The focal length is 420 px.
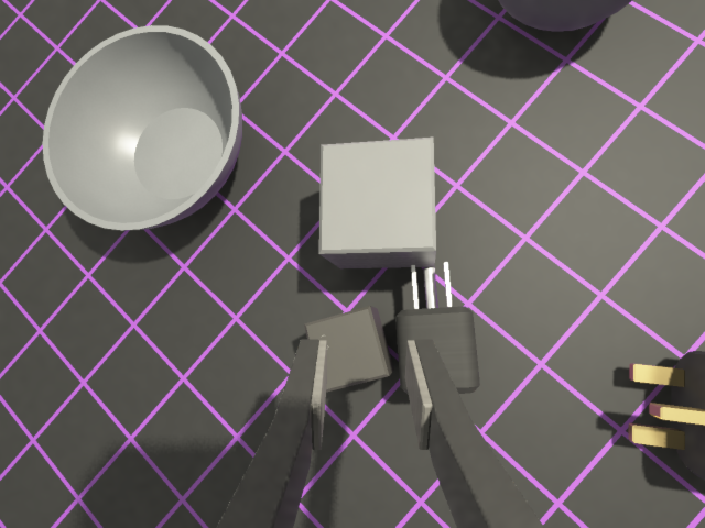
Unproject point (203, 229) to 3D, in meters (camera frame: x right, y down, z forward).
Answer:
(-0.073, -0.017, 0.208)

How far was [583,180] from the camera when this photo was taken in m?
0.18

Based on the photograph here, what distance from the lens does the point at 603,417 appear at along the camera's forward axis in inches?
6.56

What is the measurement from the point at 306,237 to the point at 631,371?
143 millimetres

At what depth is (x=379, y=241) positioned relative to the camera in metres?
0.15

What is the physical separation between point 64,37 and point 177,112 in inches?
3.71

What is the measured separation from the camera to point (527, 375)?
0.569ft

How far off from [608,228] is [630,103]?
56mm

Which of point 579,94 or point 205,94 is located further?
point 205,94

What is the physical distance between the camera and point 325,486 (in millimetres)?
181

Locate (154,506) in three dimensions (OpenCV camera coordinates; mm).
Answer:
(-90, 110, 192)

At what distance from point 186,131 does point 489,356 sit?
0.18 m

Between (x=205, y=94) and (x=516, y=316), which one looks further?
(x=205, y=94)

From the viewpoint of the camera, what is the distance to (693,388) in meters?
0.15

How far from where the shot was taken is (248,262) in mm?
202

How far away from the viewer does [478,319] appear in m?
0.18

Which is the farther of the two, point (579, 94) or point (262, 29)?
point (262, 29)
